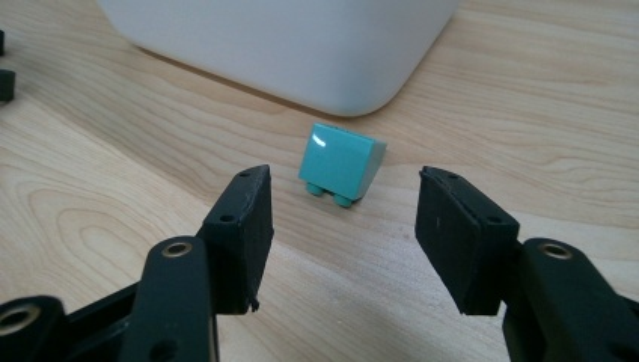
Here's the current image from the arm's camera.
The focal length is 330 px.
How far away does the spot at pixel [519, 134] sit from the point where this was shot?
approximately 182 mm

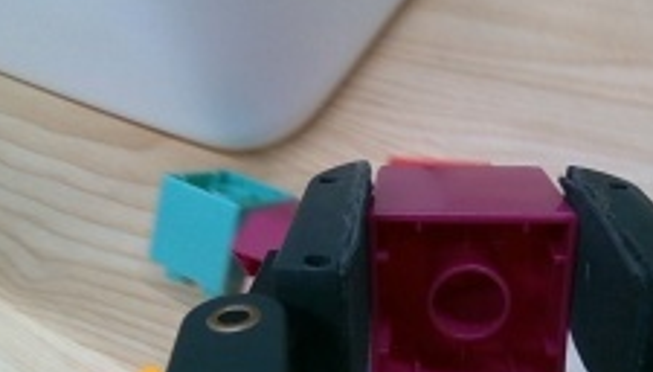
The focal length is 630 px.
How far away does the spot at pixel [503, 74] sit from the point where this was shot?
approximately 242 mm

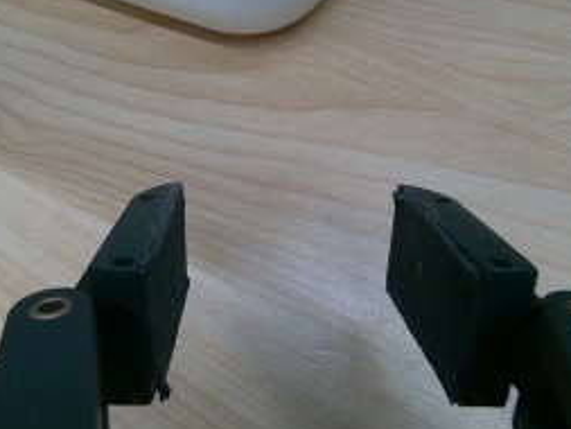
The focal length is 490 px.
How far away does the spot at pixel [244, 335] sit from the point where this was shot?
approximately 125 mm

